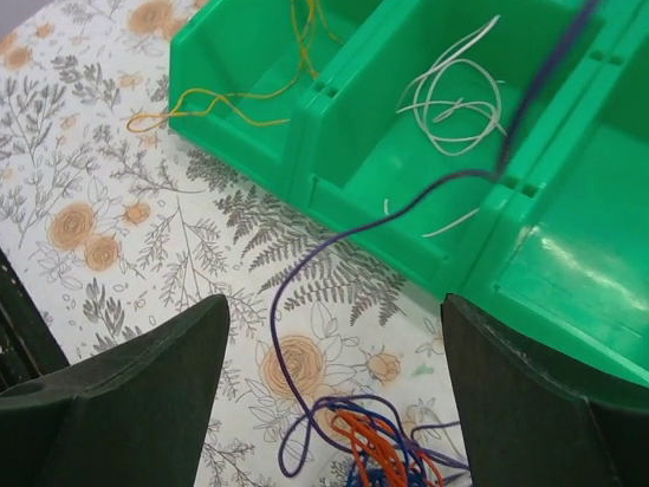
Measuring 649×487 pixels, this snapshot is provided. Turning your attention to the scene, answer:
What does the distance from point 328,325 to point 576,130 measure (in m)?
0.178

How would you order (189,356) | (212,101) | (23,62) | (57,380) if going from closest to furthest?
(57,380), (189,356), (212,101), (23,62)

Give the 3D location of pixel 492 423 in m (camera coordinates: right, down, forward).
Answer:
(0.037, 0.040, 0.101)

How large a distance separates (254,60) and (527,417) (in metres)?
0.342

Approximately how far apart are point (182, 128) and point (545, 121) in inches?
9.40

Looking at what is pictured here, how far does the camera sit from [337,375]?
28.3 cm

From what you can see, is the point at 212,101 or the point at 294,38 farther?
the point at 294,38

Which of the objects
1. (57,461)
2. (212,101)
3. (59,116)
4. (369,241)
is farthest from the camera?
(59,116)

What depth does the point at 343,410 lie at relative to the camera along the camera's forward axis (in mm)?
267

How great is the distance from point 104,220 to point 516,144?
30.9cm

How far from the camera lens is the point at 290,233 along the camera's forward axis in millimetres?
327

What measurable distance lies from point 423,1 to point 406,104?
0.237 feet

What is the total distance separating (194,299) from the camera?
323mm

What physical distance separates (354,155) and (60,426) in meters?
0.270

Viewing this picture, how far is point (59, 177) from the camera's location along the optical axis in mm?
392

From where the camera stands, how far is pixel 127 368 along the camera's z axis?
3.45 inches

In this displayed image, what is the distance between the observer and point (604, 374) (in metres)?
0.084

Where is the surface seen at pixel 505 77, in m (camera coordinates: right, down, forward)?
(0.128, -0.117, 0.323)

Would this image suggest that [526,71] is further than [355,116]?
Yes

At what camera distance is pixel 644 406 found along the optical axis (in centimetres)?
6.1

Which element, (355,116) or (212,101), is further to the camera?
(212,101)

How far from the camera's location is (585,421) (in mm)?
63

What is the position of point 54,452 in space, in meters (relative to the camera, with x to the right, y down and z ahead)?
(-0.035, 0.027, 0.061)
